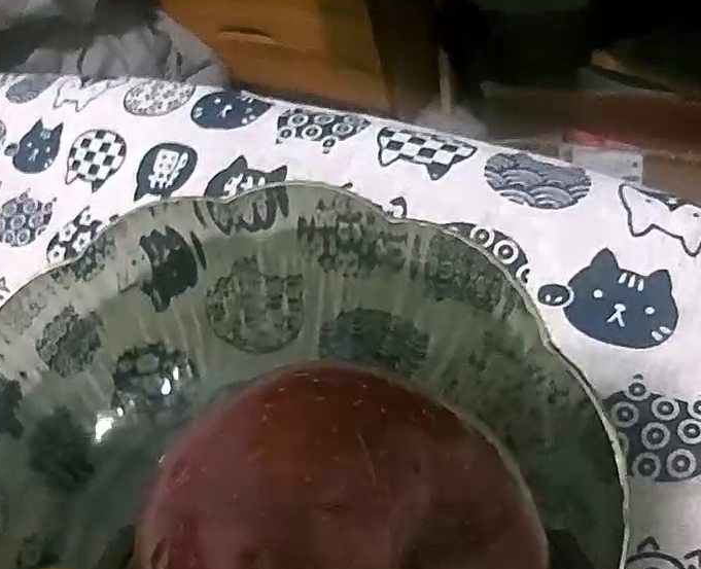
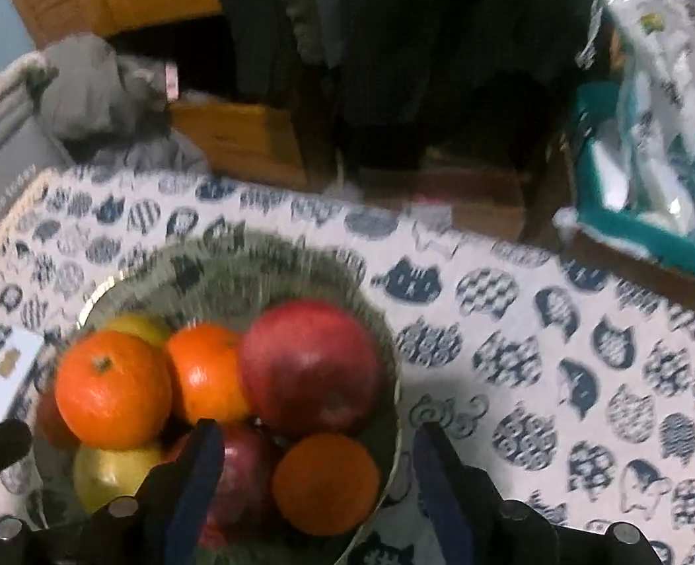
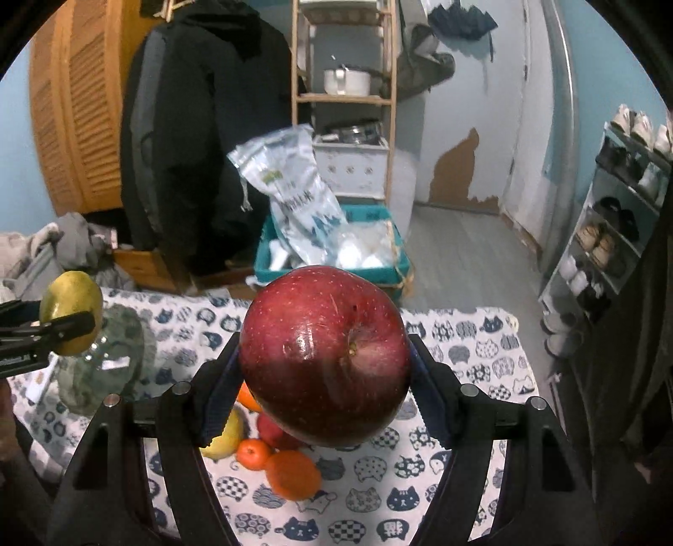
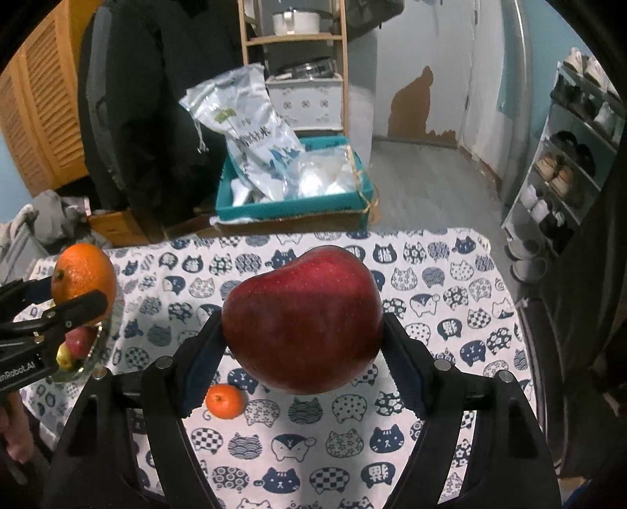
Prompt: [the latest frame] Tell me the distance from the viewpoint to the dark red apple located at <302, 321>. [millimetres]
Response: 82 mm.

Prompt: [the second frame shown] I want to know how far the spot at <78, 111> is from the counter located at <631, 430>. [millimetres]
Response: 852 mm.

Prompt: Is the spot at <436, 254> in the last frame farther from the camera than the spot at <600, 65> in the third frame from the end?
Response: No.

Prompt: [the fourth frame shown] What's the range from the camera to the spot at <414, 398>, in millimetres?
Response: 65 mm.

